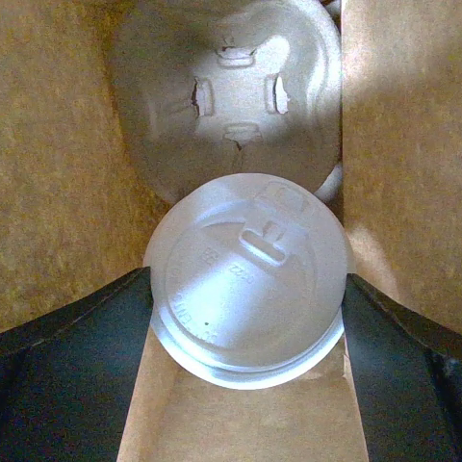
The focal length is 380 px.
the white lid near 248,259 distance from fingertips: 0.9 inches
